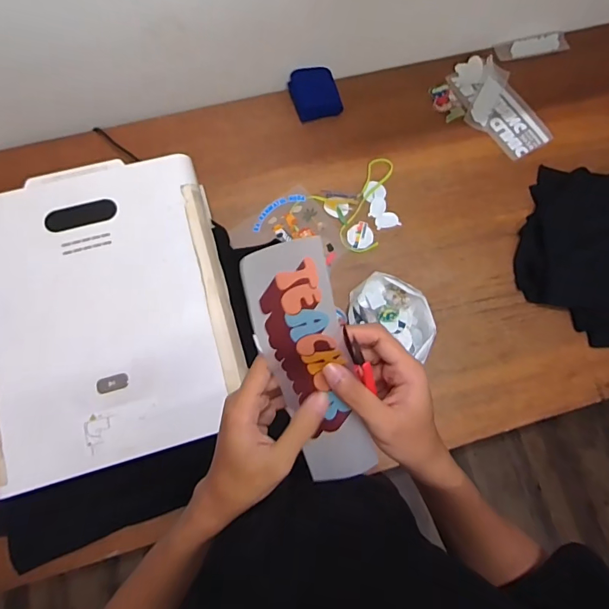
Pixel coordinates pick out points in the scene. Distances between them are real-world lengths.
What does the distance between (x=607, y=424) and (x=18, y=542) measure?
194.3 cm

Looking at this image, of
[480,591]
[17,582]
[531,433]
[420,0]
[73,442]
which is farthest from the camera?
[531,433]

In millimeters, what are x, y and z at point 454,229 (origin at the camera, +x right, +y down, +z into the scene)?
(341, -171, 956)

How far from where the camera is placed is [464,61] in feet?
3.553

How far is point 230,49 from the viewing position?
0.931 m

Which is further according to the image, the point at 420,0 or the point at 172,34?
the point at 420,0

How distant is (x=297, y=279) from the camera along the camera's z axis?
0.299 m

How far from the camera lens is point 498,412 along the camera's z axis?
2.775ft

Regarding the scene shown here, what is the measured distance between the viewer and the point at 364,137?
3.355 feet

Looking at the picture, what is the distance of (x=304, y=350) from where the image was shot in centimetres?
31.2

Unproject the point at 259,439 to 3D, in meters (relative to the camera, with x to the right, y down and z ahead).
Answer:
(-0.034, 0.102, 0.319)

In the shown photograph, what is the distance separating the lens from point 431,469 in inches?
13.28

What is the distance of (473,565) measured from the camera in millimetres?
383

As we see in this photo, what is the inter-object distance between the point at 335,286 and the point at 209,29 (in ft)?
1.966

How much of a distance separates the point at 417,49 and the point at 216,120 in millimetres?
533

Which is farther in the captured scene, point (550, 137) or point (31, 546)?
point (550, 137)

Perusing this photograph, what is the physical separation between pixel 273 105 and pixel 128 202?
492mm

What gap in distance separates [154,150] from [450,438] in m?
0.905

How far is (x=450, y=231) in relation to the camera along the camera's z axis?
0.955 meters

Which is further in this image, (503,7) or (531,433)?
(531,433)

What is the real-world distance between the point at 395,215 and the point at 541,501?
1.304 m

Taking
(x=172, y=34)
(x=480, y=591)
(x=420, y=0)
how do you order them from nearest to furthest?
(x=480, y=591) → (x=172, y=34) → (x=420, y=0)

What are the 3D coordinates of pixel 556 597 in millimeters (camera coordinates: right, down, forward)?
(197, 230, 329)
